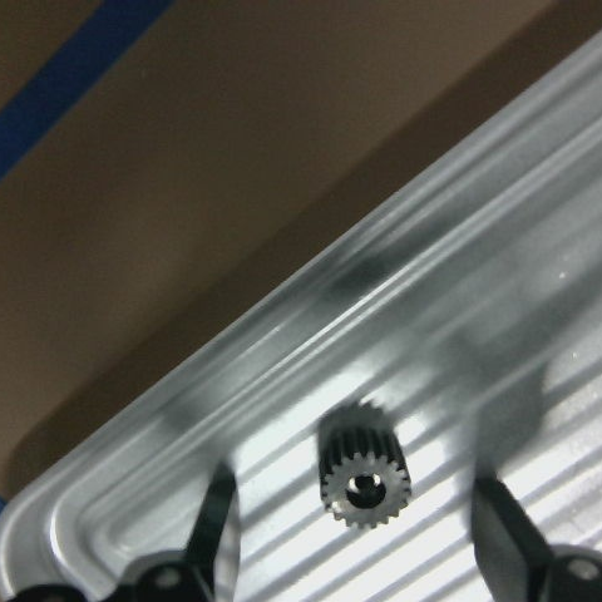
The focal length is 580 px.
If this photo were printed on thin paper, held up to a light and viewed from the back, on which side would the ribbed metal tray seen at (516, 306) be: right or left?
Left.
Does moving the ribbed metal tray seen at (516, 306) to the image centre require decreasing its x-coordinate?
Yes.
